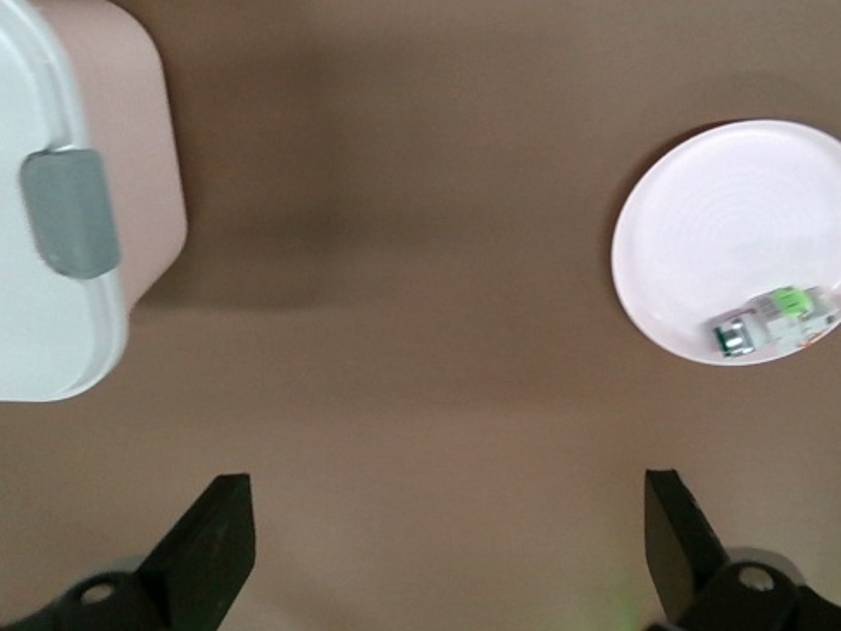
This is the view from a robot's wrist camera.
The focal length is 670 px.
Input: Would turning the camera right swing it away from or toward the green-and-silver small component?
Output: toward
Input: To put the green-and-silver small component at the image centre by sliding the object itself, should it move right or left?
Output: left
